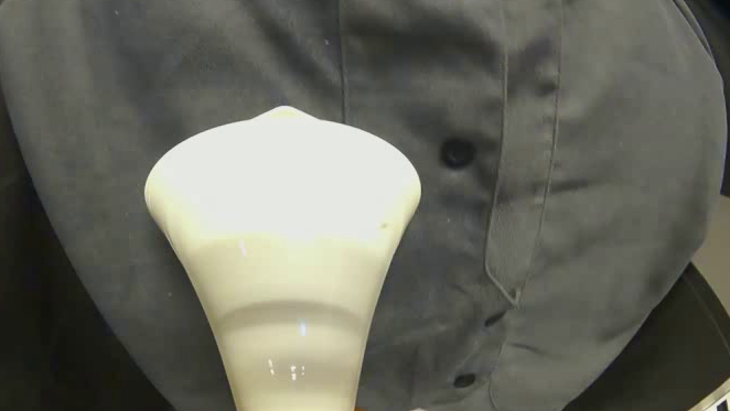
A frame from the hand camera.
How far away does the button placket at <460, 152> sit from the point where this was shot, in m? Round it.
Roughly 0.17 metres

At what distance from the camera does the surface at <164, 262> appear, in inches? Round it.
Roughly 6 inches

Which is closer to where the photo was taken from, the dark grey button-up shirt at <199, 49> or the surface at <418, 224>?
The dark grey button-up shirt at <199, 49>

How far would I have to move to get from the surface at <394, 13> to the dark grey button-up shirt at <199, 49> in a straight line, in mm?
Roughly 88 millimetres

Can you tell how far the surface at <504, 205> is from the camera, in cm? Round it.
Roughly 18 centimetres

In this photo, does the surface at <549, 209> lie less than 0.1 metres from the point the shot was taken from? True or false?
False

